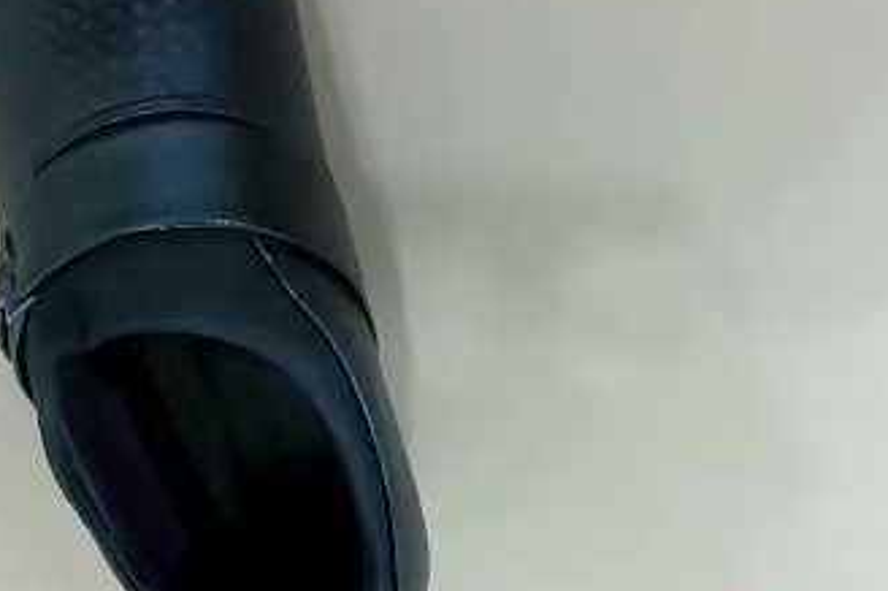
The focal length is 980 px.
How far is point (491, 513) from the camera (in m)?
0.295
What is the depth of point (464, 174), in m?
0.260
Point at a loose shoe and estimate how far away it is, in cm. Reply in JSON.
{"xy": [174, 234], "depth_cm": 16.8}
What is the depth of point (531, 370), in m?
0.279
